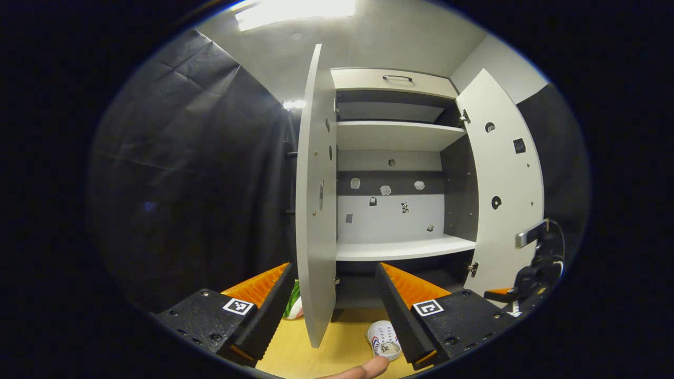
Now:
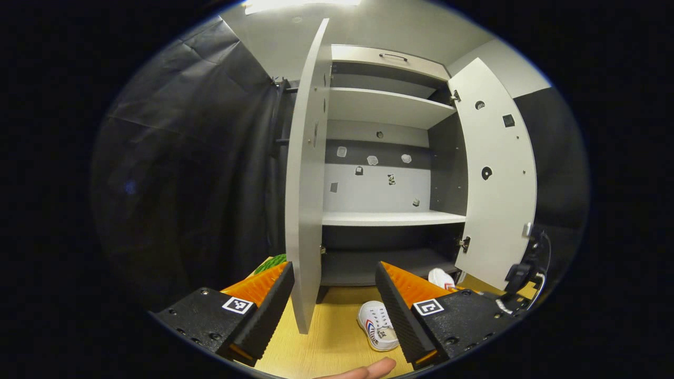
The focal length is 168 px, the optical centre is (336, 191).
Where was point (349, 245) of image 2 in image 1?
[365, 271]
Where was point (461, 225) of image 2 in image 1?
[471, 252]
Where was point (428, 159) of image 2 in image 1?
[442, 183]
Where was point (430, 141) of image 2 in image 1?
[443, 164]
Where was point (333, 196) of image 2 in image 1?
[348, 227]
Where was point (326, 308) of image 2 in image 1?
[339, 326]
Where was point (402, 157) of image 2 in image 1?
[415, 184]
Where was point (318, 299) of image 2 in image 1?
[333, 319]
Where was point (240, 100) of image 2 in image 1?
[252, 131]
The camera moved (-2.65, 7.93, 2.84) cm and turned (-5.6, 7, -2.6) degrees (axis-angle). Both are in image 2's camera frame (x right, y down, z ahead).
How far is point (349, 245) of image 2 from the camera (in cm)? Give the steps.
Same point in image 1: (365, 271)
Lens distortion: too large to triangulate
Depth by eye ~ 65.5 cm
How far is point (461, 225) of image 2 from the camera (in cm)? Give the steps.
Same point in image 1: (471, 252)
Lens distortion: too large to triangulate
Depth by eye ~ 44.3 cm
